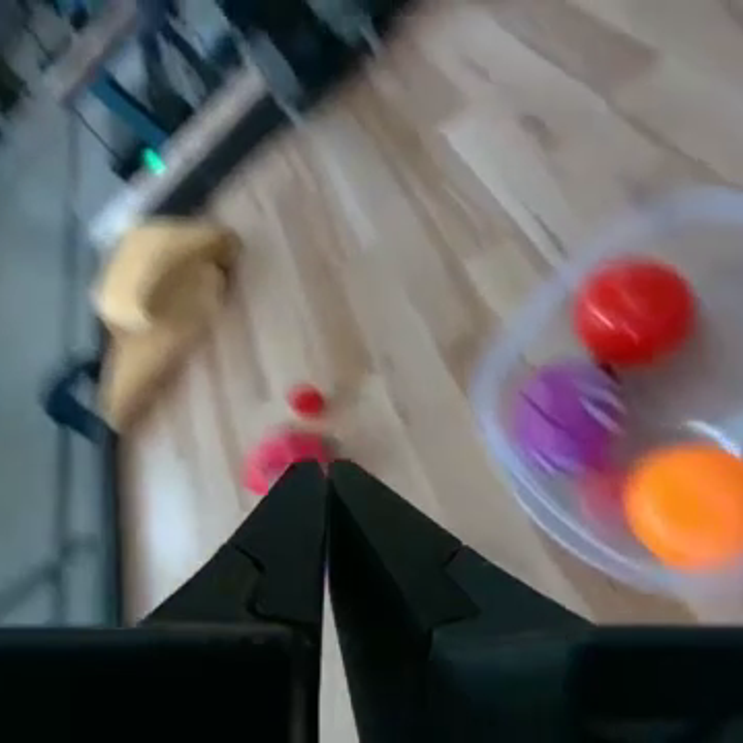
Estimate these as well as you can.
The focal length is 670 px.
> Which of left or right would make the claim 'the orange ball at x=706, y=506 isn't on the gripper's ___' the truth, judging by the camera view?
left
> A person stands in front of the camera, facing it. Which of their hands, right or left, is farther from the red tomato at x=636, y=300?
right
